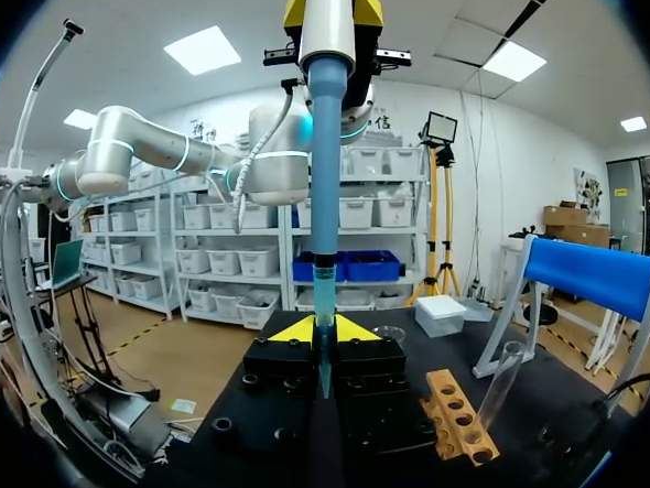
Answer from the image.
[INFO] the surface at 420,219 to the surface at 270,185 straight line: 2082 millimeters.
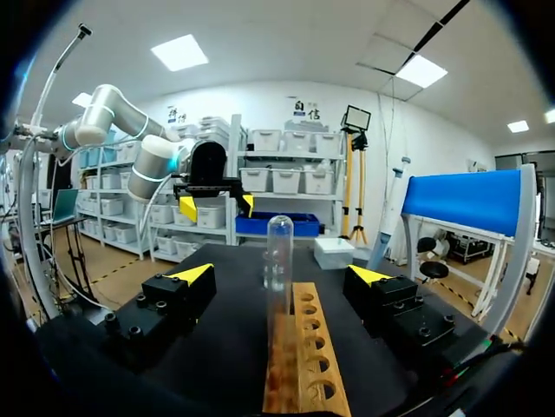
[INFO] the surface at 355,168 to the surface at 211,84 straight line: 2525 millimeters.
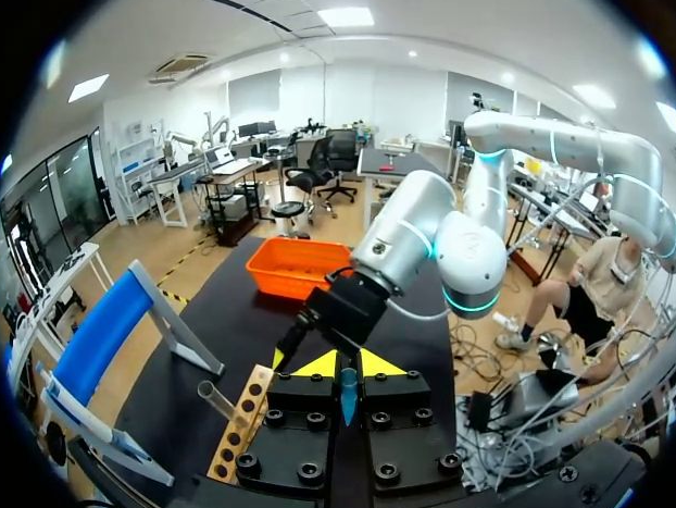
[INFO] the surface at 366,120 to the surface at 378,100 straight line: 528 millimeters.
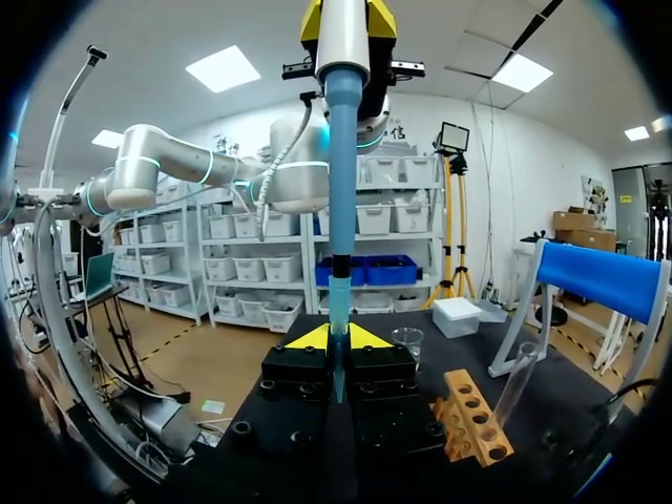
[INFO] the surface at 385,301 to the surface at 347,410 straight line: 1809 millimeters.
